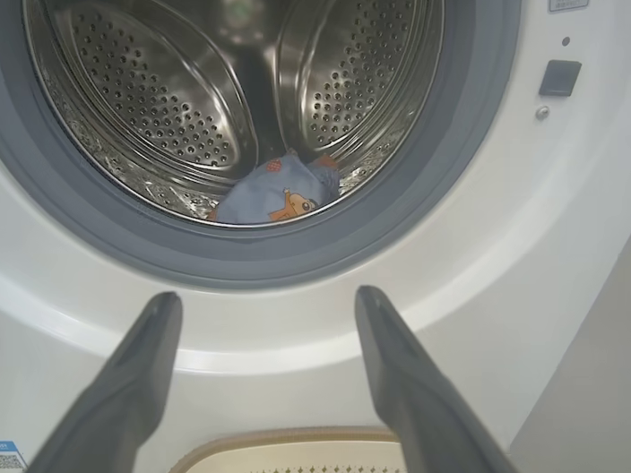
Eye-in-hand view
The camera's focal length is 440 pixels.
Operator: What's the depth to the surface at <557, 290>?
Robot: 0.366 meters.
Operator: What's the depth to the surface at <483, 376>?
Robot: 0.416 meters.
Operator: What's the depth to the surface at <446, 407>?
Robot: 0.072 meters.
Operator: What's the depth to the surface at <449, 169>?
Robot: 0.315 meters.
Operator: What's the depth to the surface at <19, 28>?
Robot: 0.254 meters.
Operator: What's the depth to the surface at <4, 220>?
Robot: 0.284 meters.
